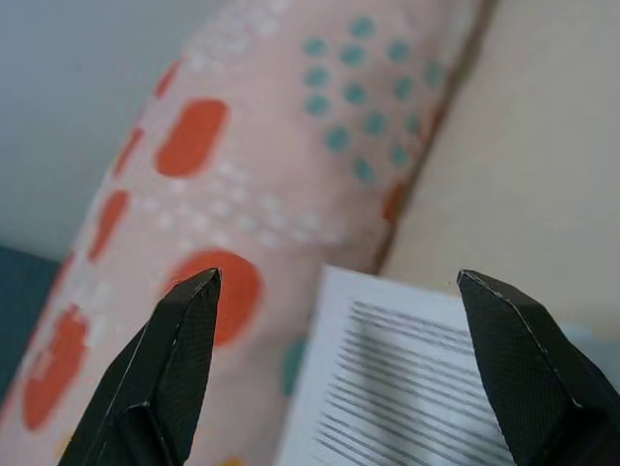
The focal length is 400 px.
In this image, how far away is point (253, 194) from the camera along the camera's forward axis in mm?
203

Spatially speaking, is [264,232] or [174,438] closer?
[174,438]

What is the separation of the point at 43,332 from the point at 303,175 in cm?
17.7

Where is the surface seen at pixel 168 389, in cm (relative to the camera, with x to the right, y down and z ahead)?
(-2.5, 2.8, 7.2)

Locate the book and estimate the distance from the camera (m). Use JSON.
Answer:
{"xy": [406, 395], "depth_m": 0.164}

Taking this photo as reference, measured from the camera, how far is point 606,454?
6.7 cm

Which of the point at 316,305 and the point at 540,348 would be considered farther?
the point at 316,305

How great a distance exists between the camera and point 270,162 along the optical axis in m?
0.207

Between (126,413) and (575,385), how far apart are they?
0.074 m

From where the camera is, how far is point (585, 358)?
0.075 metres

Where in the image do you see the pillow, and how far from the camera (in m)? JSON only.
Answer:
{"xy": [248, 174], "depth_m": 0.207}

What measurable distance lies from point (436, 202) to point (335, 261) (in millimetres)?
78

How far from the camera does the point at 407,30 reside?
0.228 m

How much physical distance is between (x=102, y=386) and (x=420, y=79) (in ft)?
0.739

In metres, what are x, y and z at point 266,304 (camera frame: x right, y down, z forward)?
(-0.020, 0.034, 0.190)

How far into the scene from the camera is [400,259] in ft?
0.769

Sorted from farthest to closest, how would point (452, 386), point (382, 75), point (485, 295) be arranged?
point (382, 75)
point (452, 386)
point (485, 295)

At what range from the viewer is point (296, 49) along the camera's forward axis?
0.225 meters

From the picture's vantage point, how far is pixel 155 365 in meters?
0.071
